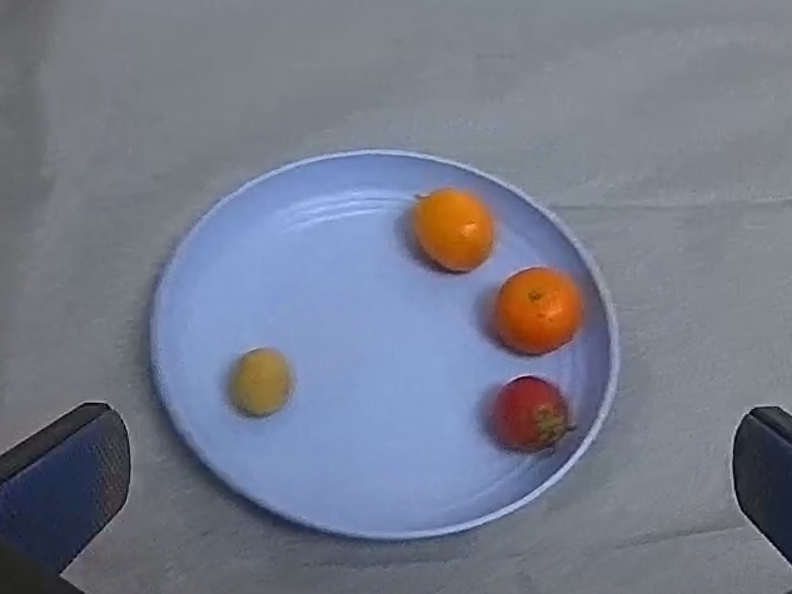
If the small yellow fruit seen at (x=259, y=383) and the orange seen at (x=537, y=310) exchange spots in this image, where does the orange seen at (x=537, y=310) sit relative to the small yellow fruit seen at (x=259, y=383), left or right?
[1] right
[2] left
2

At the same range, which of the orange seen at (x=537, y=310) or the pale blue plate seen at (x=308, y=264) would return fewer points to a depth camera?
[1] the pale blue plate
[2] the orange
2

Sliding the camera sideways to centre the small yellow fruit seen at (x=259, y=383), which way should it move, right or left?
[1] left
[2] right
1

After setting the jaws for the orange seen at (x=537, y=310) and then reaching for the pale blue plate seen at (x=308, y=264), is the jaw gap too narrow or too wide?
[1] too wide
[2] too narrow
2

Is a leftward sweep from the image centre the one that risks meeting the red fruit seen at (x=529, y=412)?
[1] no
[2] yes
1

If a hand at the photo's centre retreats from the orange seen at (x=537, y=310), does it go right or left?
[1] right
[2] left
2

